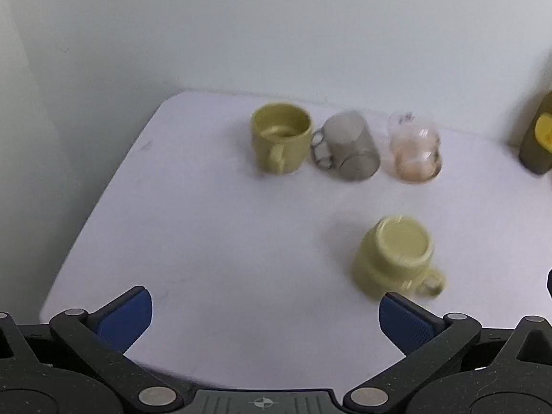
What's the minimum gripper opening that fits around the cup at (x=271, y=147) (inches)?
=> approx. 3.2 inches
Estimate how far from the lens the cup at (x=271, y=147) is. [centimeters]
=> approx. 47.1 centimeters
